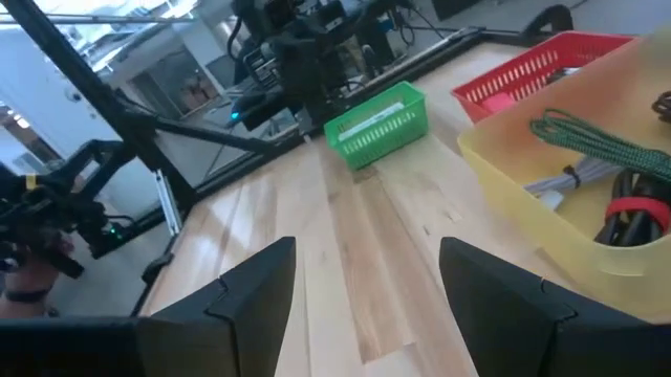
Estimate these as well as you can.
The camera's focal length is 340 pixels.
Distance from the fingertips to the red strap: 21 cm.
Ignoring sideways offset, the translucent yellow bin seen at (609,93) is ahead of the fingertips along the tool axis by 23 cm.
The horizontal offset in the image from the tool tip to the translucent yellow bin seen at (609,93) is 24 cm to the right.
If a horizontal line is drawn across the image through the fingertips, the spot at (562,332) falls below it.
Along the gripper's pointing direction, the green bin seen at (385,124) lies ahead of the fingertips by 38 cm.
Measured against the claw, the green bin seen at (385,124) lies right.
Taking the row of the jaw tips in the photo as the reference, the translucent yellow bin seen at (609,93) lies above it.
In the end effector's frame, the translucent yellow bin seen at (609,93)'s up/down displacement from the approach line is 3 cm up.
